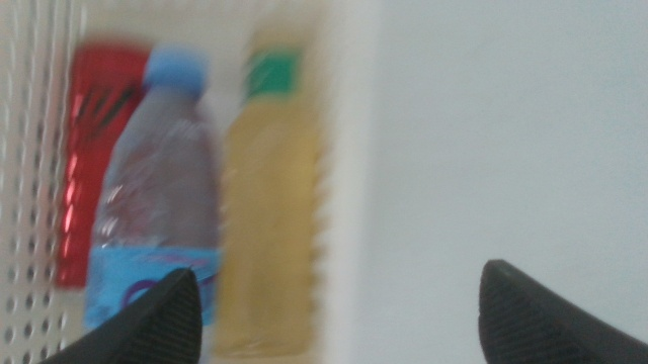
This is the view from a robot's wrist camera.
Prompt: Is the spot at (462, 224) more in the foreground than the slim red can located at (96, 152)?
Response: no

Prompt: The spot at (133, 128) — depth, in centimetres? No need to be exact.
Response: 24 centimetres

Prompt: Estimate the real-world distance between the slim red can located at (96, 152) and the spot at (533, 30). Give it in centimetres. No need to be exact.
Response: 32 centimetres

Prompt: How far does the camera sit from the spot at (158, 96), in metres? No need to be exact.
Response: 0.25 metres

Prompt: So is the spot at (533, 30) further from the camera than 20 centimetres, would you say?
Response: yes

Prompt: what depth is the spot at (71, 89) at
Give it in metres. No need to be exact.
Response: 0.29 metres

